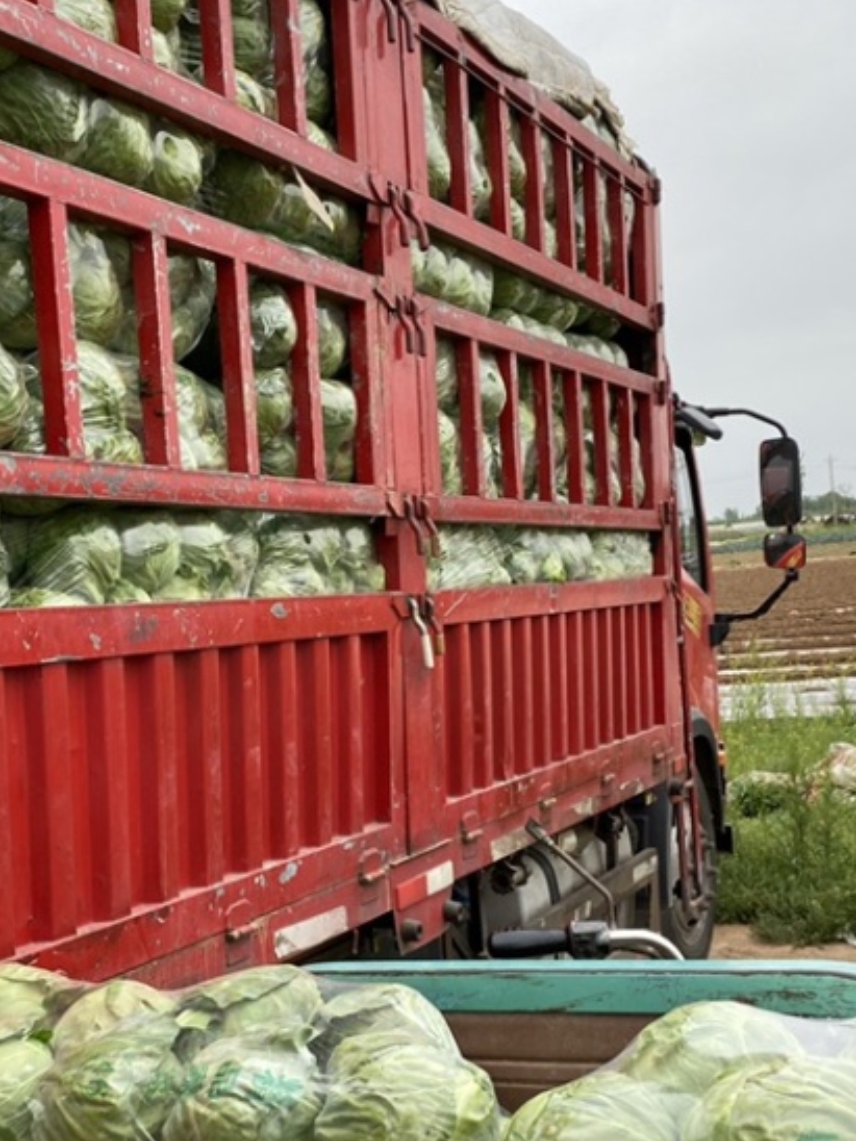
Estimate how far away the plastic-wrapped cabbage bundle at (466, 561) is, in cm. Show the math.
Opposite edges: (431, 559), (507, 558)
Physical size ≈ 22.9 cm
Size in the image = √((507 - 431)² + (559 - 558)²) = 76 px
Focal length ≈ 1670 px
Distance from the camera = focal length · physical size / size in the image = 1670 · 22.9 / 76 = 503.2 cm
